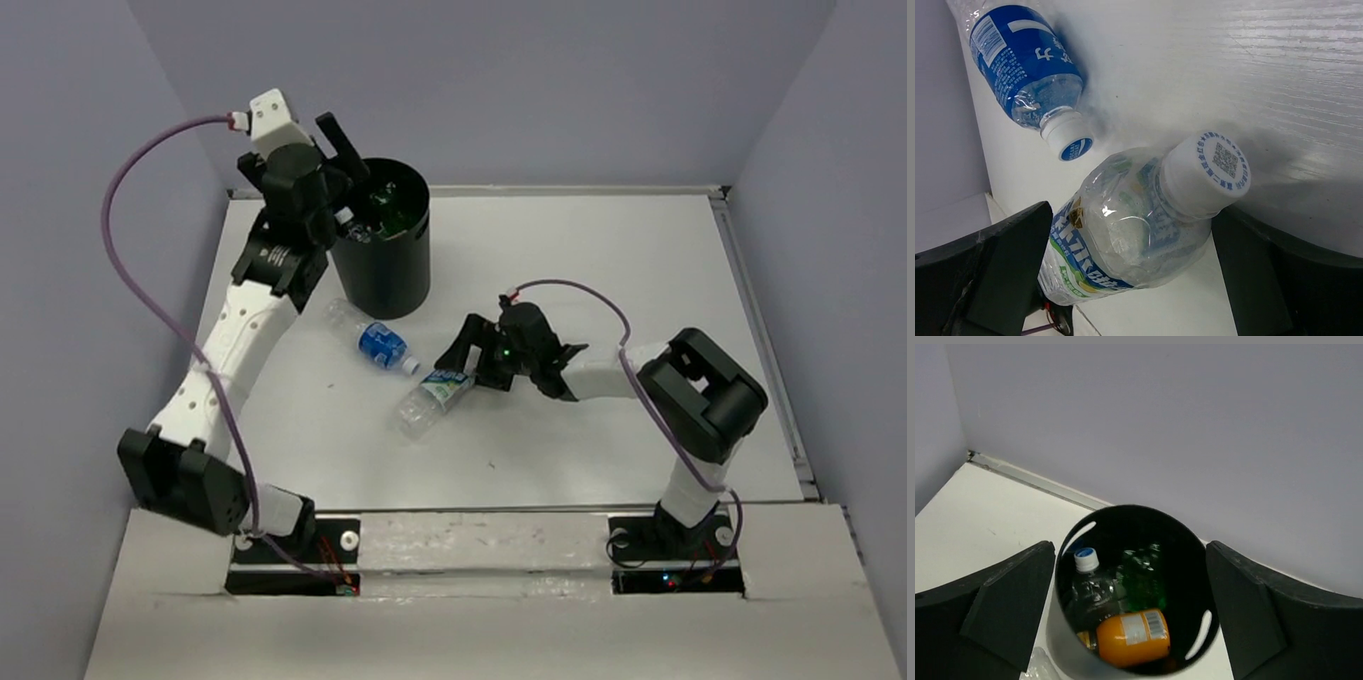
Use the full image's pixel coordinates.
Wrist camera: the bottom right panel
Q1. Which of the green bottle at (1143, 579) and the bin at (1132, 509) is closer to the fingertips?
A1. the bin

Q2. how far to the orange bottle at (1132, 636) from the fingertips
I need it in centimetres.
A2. 23.2 centimetres

